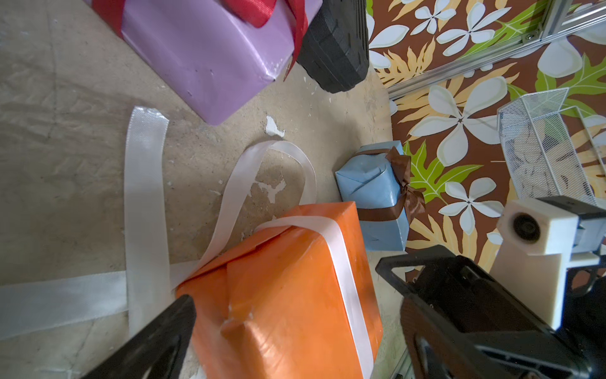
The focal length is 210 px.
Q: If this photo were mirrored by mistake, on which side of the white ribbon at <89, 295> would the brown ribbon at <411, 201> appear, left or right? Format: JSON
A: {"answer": "left"}
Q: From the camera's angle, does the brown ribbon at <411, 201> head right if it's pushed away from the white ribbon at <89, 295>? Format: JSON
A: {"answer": "yes"}
